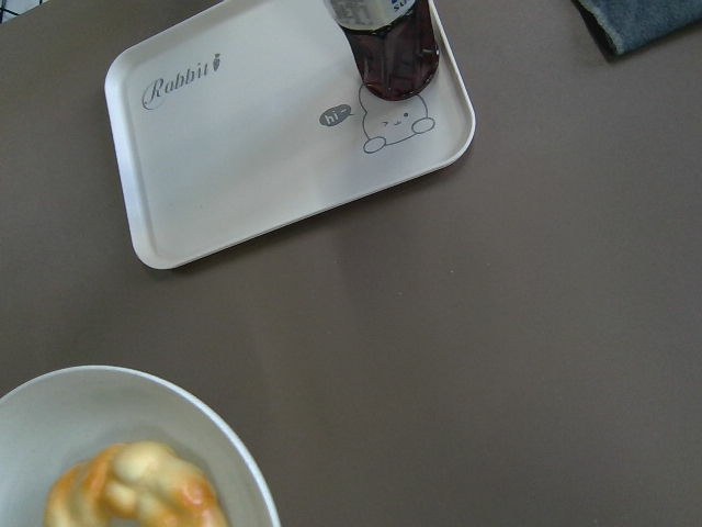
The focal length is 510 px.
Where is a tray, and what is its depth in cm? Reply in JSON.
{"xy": [253, 142], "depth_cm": 44.0}
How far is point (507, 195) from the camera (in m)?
0.38
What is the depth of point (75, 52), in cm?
51.4
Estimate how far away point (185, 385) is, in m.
0.42
